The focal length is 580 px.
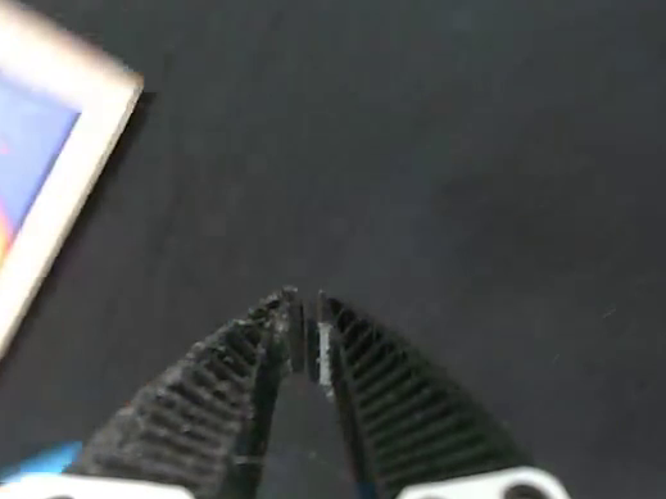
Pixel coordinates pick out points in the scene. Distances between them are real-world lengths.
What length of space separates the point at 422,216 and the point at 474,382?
0.225 feet

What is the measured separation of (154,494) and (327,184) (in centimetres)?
12.4

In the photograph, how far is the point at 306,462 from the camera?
0.730ft

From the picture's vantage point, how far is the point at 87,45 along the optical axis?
0.172m

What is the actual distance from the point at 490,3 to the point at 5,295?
0.178 m

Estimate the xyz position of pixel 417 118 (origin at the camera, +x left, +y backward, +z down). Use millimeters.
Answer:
(-27, -183, -42)

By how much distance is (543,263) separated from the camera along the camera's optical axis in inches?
7.84

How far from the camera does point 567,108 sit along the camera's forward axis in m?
0.184

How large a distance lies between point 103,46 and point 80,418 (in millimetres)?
127

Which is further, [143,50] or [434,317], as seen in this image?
[434,317]

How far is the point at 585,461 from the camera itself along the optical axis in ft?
0.752

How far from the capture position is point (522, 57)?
17.9 cm

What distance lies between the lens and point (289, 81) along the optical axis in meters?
0.177

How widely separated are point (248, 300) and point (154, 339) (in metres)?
0.035

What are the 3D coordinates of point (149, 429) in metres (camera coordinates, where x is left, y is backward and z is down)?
(0.028, -0.091, 0.027)

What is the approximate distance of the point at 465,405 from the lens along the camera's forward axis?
0.308 feet

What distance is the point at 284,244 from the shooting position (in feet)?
0.632

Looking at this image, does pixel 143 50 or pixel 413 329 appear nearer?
pixel 143 50

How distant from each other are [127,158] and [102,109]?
16mm

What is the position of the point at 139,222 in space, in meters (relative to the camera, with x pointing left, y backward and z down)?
(0.062, -0.188, -0.009)
